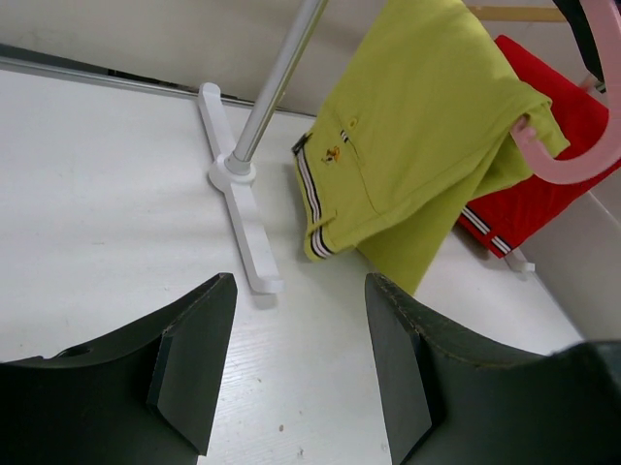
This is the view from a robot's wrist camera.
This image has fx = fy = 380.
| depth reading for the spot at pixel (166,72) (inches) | 23.7 |
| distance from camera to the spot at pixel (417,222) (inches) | 16.4 |
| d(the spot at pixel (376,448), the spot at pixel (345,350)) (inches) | 3.9 |
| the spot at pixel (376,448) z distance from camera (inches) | 14.4 |
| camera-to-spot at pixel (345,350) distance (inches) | 16.6 |
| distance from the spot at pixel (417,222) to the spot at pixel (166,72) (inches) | 18.4 |
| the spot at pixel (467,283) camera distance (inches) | 23.4 |
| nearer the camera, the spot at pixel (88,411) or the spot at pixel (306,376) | spot at pixel (88,411) |
